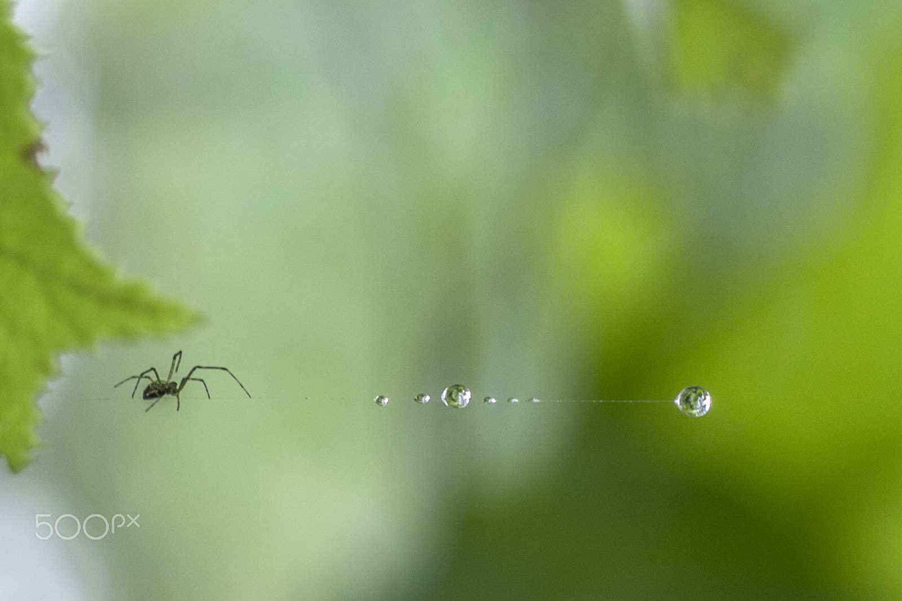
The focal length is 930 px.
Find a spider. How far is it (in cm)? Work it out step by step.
Pixel: (171, 384)
Edges: (113, 387), (235, 378)
Size in the image = sqrt((235 - 113)^2 + (387 - 378)^2) = 122 px
Real size: about 1.2 cm
Depth = focal length * real size / size in the image = 930 * 1.2 / 122 = 9.1 cm
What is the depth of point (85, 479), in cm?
10.7
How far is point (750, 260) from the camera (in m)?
0.110
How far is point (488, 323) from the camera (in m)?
0.122
